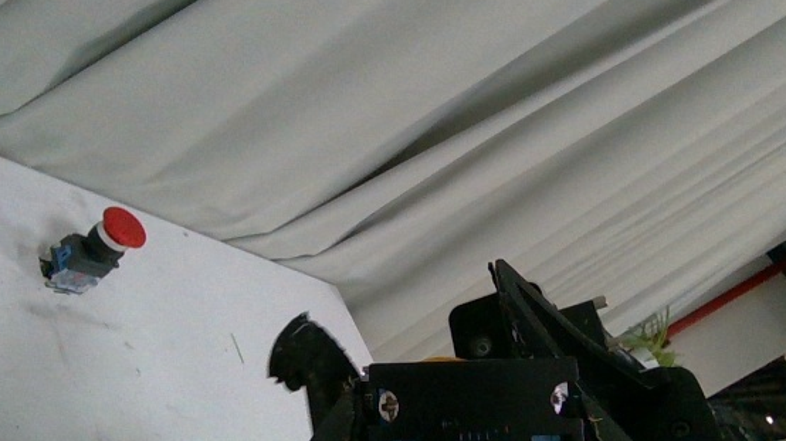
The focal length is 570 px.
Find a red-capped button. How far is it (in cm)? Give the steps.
Location: (122, 229)
Edges: (105, 210), (141, 246)
Span in pixels = sqrt((141 - 105)**2 + (246 - 210)**2) = 51 px
Real span ~ 3.8 cm
Distance = focal length * real span / span in pixels = 570 * 3.8 / 51 = 42.5 cm
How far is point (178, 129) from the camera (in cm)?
51.1
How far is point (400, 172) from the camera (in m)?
0.733
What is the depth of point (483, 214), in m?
0.947
